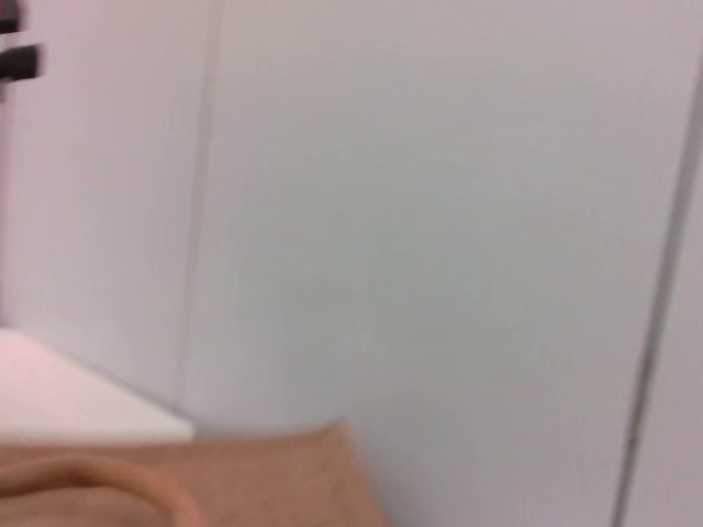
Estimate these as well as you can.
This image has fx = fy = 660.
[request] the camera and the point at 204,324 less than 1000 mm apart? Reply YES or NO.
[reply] YES
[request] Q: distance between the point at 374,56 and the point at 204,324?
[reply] 28.6 cm
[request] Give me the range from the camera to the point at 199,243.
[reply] 60.2 cm
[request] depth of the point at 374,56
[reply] 46.1 cm
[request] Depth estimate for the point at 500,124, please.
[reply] 39.9 cm
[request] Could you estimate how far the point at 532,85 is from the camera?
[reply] 38.5 cm
